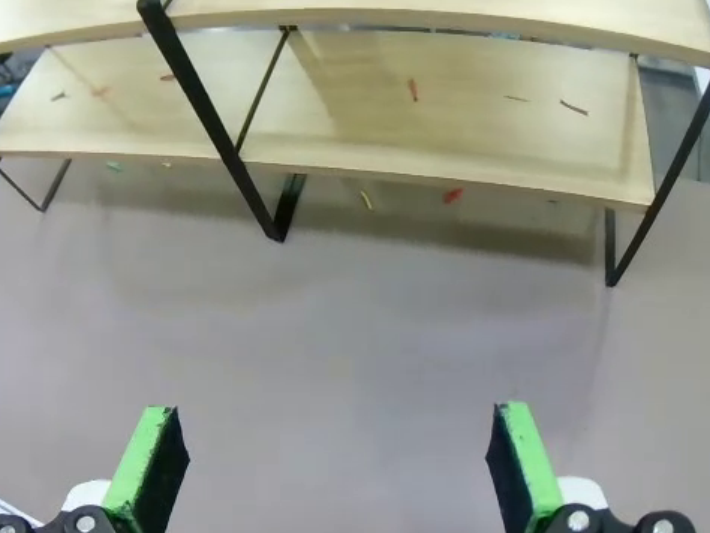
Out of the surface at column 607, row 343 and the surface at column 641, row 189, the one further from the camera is the surface at column 607, row 343.
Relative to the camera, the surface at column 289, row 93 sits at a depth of 54.8 centimetres.
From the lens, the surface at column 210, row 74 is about 58.8 centimetres away.
